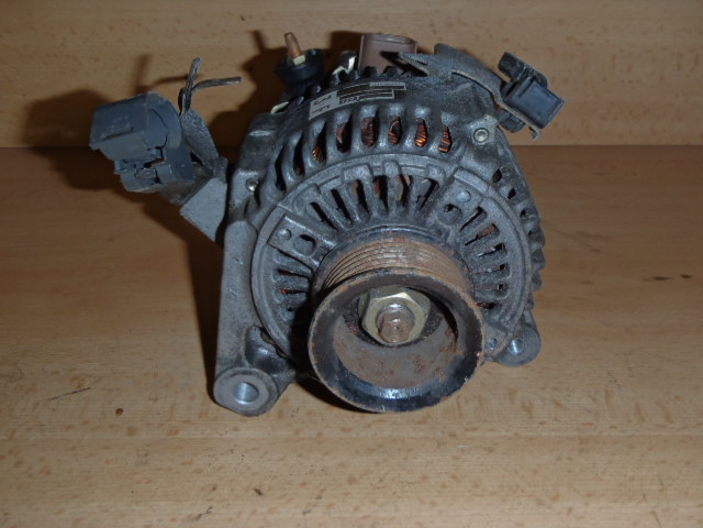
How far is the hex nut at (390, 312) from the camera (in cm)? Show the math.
Endpoints: (359, 310), (430, 310)
True span: about 2.7 cm
Span in pixels = 430 - 359 = 71 px
Focal length: about 770 px
Depth = focal length * true span / span in pixels = 770 * 2.7 / 71 = 29.3 cm
